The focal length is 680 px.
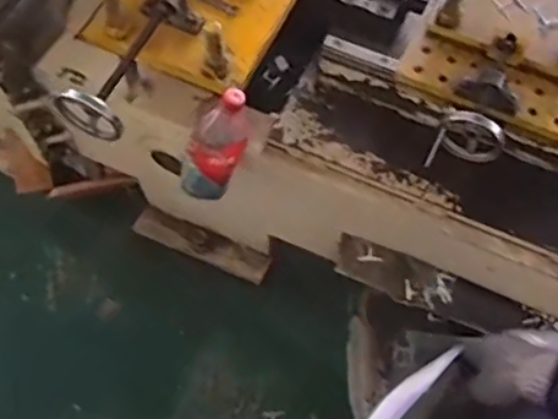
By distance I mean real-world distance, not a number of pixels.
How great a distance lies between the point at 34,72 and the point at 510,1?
32.25 inches

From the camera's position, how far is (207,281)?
1538mm

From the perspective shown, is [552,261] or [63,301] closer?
[552,261]

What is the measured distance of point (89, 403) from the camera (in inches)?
57.32

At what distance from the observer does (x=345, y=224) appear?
1229mm

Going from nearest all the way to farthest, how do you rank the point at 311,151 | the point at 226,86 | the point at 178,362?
the point at 226,86 → the point at 311,151 → the point at 178,362

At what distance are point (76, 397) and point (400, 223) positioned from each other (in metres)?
0.807

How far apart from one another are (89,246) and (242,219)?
1.307 feet

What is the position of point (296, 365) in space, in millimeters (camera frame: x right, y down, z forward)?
(39, 338, 1472)

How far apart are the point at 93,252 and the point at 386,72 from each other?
2.819 feet

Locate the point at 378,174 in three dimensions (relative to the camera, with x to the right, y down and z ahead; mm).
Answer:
(161, -56, 1090)

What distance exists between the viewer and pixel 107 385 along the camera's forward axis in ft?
4.835

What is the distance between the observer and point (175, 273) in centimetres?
155.0

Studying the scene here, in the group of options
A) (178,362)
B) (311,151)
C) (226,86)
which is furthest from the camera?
(178,362)

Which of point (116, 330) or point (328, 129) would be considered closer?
point (328, 129)

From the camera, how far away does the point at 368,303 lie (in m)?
1.406

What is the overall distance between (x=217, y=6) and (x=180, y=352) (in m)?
0.784

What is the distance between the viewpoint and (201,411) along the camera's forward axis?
1461 mm

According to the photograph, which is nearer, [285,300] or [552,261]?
[552,261]

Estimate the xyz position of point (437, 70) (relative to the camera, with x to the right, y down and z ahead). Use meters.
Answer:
(0.246, -0.216, 1.047)

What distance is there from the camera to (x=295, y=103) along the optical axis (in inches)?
45.16

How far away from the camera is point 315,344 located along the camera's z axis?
4.852 ft

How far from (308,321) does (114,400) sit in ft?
1.470
